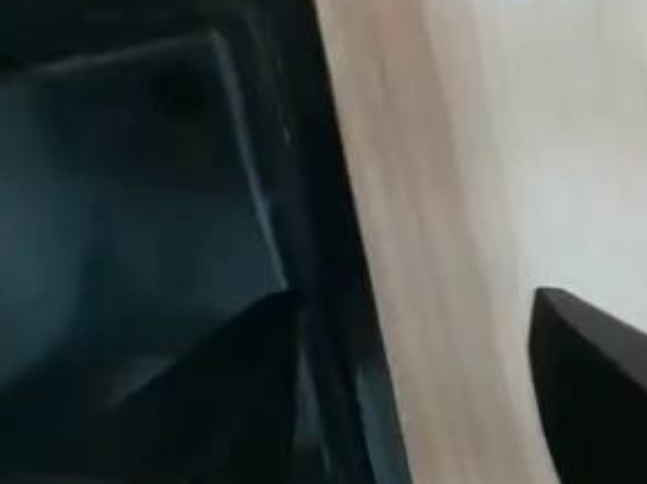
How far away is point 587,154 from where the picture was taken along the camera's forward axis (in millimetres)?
129

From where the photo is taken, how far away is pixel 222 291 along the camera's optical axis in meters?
0.138

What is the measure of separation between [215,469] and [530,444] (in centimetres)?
11.0

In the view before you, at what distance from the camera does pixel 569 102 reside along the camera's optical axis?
0.410 ft

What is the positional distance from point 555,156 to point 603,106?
1.2cm

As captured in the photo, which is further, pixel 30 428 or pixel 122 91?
pixel 30 428

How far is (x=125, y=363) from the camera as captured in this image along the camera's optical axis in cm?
14.6

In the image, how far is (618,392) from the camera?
0.076m

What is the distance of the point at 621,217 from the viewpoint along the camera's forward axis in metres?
0.134

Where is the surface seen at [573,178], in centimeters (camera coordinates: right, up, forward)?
(4.6, 1.2, 13.1)

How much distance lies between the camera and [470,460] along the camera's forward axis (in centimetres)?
15.9

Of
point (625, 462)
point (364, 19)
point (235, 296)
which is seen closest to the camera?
point (625, 462)

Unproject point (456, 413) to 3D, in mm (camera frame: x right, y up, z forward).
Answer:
(28, -35, 153)

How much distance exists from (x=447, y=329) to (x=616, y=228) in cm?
3.8

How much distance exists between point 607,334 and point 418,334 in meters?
0.061

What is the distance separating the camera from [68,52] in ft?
0.389

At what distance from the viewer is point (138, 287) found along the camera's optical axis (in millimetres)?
138

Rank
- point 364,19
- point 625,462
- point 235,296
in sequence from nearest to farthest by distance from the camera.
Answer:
point 625,462 → point 364,19 → point 235,296

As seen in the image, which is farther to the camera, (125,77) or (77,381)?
(77,381)

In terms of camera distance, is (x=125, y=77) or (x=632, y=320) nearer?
(x=125, y=77)

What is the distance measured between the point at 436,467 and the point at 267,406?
8.7 cm

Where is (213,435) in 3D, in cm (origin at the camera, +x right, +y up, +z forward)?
(-1.0, -1.7, 6.6)

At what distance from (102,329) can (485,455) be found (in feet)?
0.277
